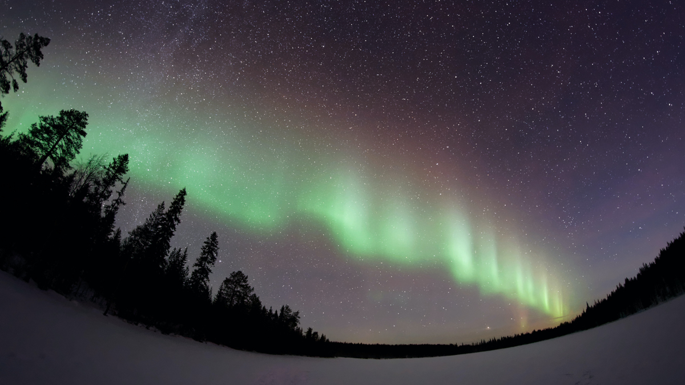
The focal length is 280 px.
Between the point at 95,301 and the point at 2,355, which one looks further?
the point at 95,301

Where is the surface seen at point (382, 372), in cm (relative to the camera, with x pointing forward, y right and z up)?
(2277, 328, -1487)

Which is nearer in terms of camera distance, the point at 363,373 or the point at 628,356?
the point at 628,356

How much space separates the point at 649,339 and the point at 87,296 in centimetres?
3918

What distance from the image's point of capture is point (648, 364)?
31.6 ft

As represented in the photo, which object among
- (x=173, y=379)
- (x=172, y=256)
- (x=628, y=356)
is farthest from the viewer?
(x=172, y=256)

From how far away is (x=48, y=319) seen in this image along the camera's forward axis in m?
13.3

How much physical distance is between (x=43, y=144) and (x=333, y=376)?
4073 cm

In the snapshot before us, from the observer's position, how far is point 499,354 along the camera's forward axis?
24344mm

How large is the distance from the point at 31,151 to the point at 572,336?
5974cm

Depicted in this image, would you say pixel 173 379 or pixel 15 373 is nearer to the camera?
pixel 15 373

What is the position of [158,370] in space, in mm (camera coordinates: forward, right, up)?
(15578, -10417, -10077)

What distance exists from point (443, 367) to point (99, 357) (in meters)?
21.7

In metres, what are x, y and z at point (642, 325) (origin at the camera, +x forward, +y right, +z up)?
(15.73, 17.13, -7.63)

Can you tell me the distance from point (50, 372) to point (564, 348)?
25681 mm

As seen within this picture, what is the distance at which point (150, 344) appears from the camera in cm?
2138

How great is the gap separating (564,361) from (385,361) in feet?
69.7

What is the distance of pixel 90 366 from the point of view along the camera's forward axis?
37.3 ft

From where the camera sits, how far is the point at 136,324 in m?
27.1

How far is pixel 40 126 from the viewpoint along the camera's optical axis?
1227 inches

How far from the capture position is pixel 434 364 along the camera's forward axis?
76.4 feet

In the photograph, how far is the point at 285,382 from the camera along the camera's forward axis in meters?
19.0

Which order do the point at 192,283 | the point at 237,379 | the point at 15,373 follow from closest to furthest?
the point at 15,373
the point at 237,379
the point at 192,283
